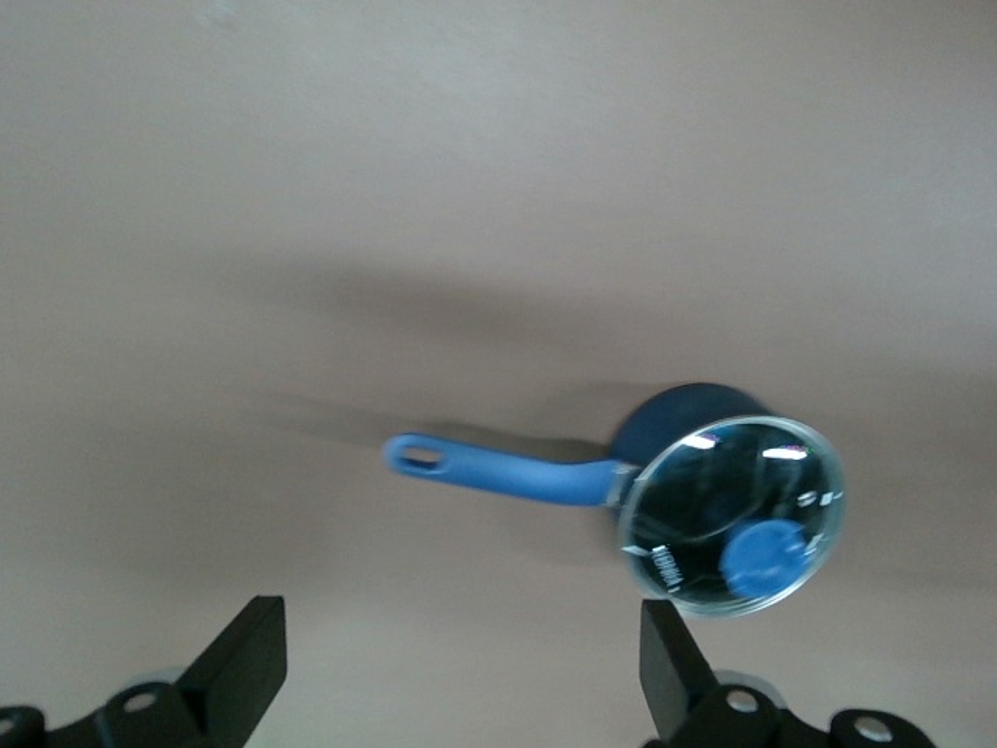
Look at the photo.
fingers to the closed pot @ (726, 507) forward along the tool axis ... 269 mm
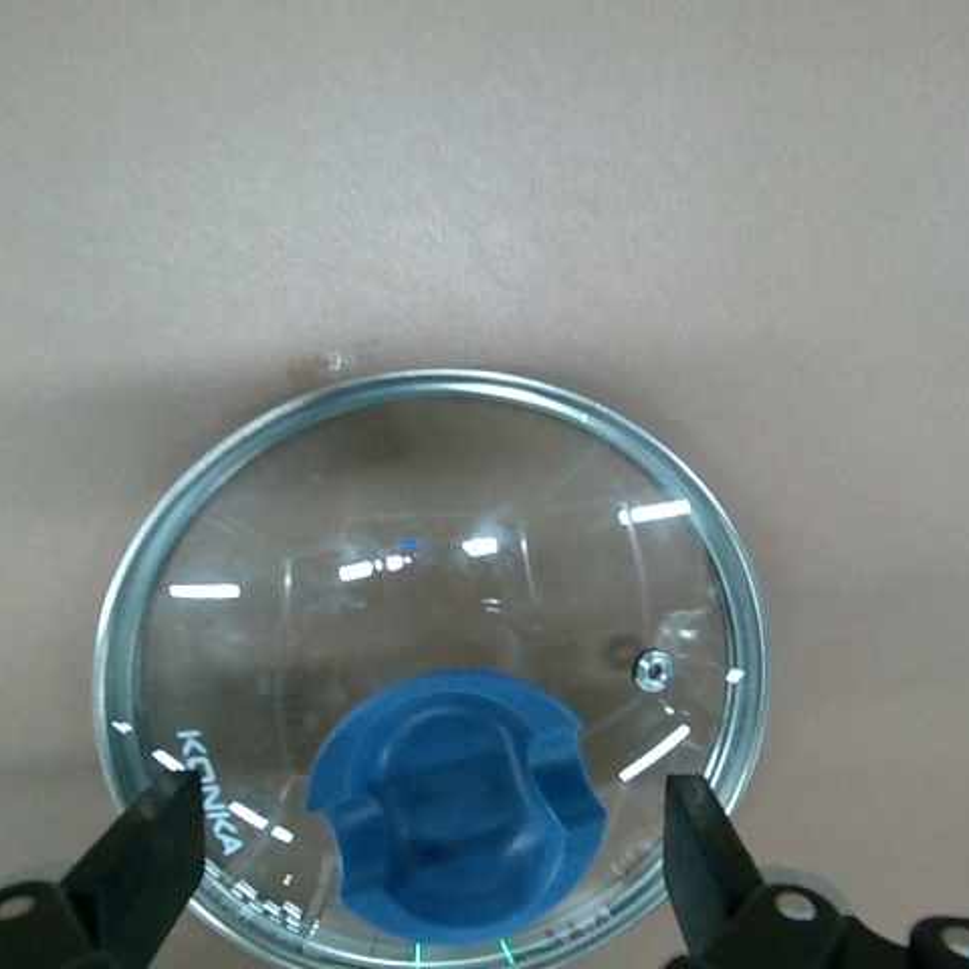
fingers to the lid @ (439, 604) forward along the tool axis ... 40 mm
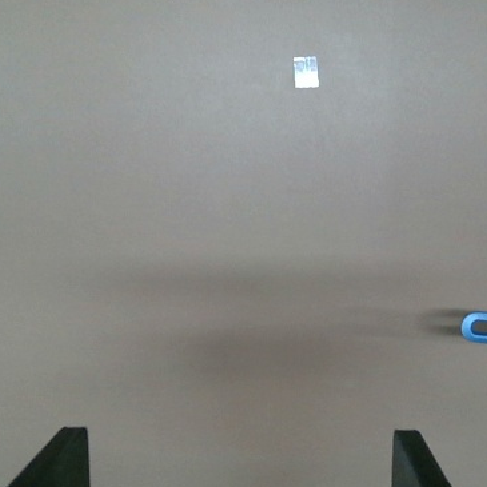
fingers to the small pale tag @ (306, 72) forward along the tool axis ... 395 mm
